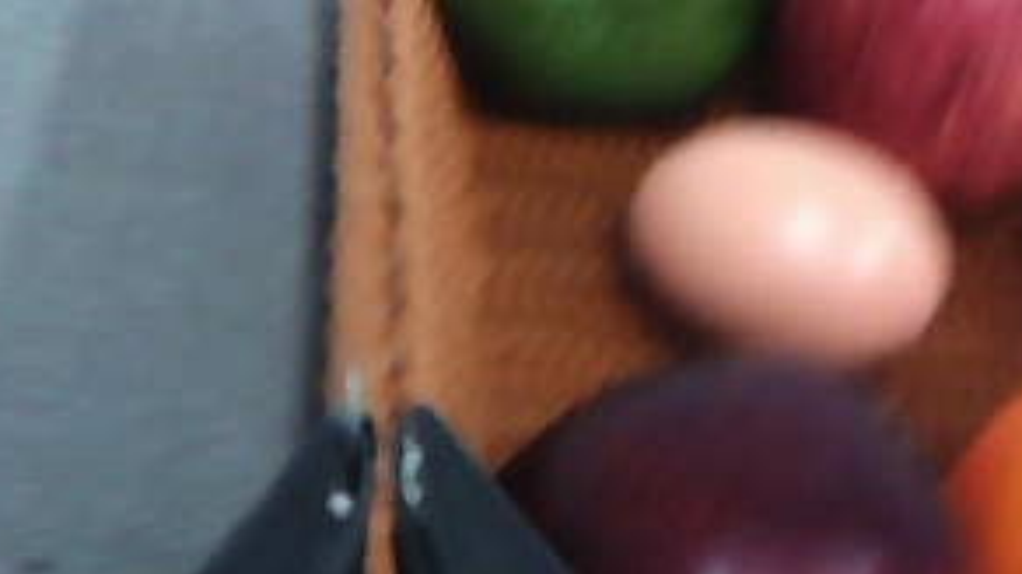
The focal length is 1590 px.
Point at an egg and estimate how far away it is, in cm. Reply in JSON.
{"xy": [792, 239], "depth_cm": 29.2}
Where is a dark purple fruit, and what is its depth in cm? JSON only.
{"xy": [771, 558], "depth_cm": 19.5}
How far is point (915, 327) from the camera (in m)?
0.296
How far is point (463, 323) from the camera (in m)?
0.286
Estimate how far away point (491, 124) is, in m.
0.366
